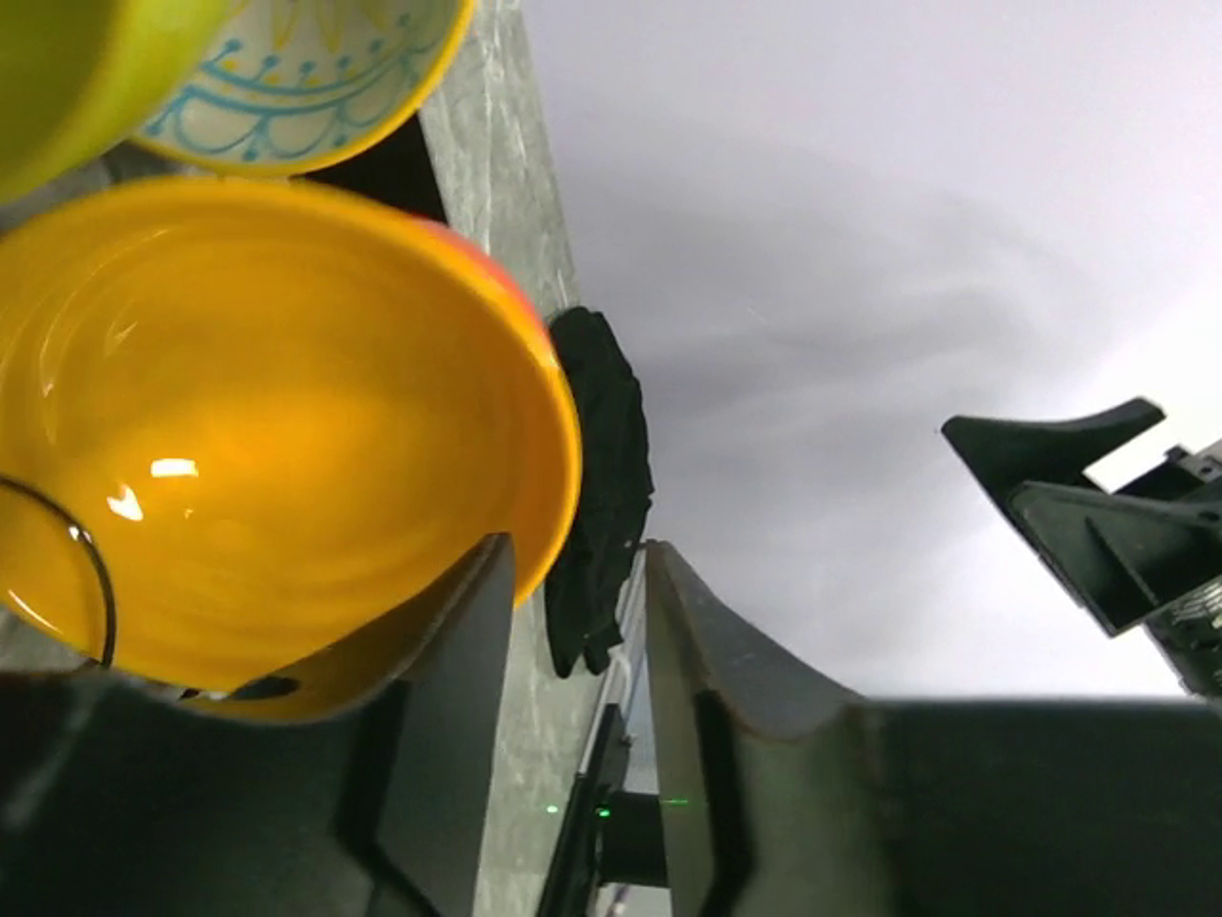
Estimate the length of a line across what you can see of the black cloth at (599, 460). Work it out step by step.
Actual size: about 27.8 cm
Opposite edges: (595, 672), (603, 318)
Size in the image = sqrt((603 - 595)^2 + (672 - 318)^2) = 354 px
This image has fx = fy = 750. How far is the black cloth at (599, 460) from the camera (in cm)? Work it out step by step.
Distance from the camera = focal length * actual size / size in the image = 750 * 27.8 / 354 = 58.9 cm
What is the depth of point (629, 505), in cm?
62.3
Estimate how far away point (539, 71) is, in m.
0.551
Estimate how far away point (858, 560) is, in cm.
73.6
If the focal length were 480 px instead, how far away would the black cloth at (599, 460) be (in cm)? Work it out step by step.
Distance from the camera = focal length * actual size / size in the image = 480 * 27.8 / 354 = 37.7 cm
